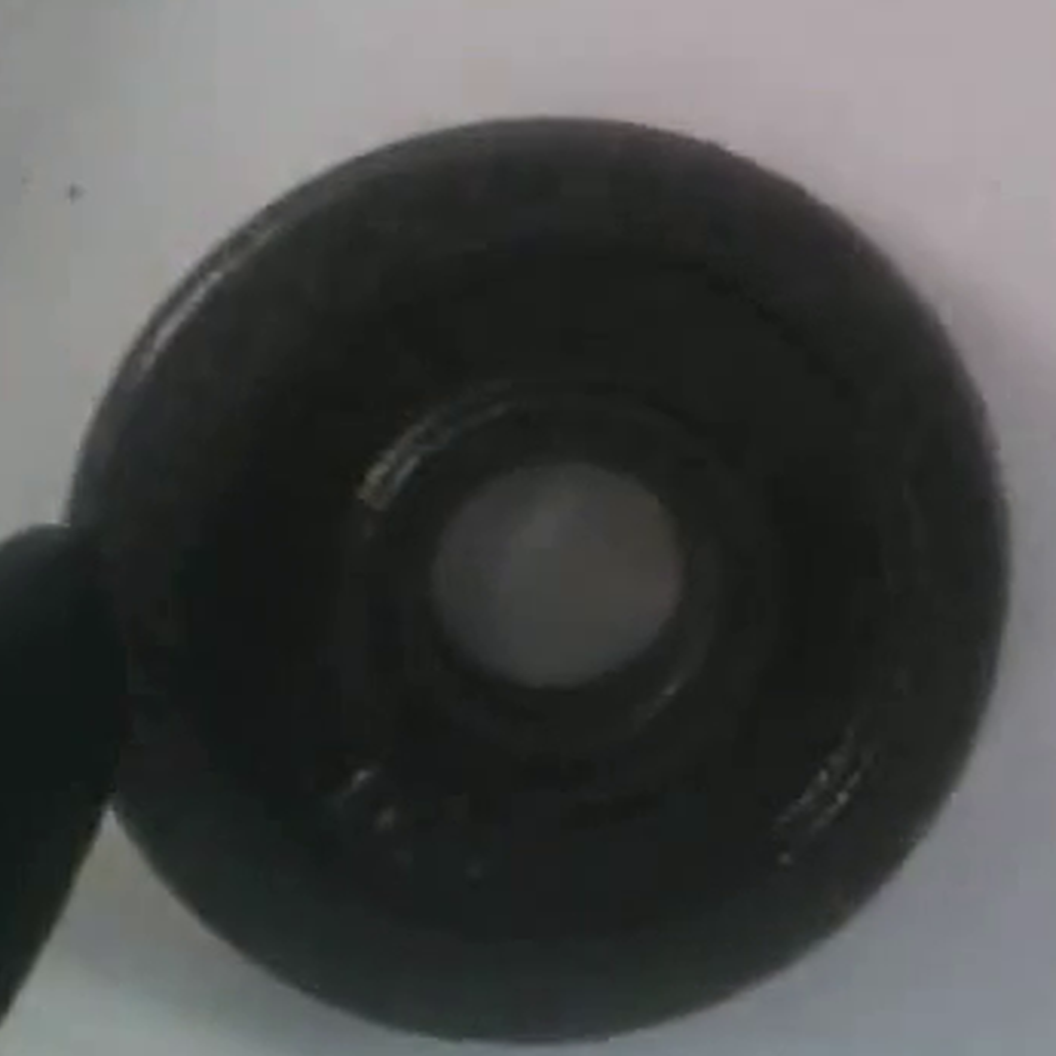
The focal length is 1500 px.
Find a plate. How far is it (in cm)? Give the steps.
Position in the image: (546, 589)
Edges: (478, 126), (618, 1034)
Size in the image = sqrt((618 - 478)^2 + (1034 - 126)^2) = 919 px
Physical size ≈ 8.7 cm
Depth = focal length * physical size / size in the image = 1500 * 8.7 / 919 = 14.2 cm
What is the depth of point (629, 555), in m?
0.15
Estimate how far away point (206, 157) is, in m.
0.15
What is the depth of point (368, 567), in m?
0.14
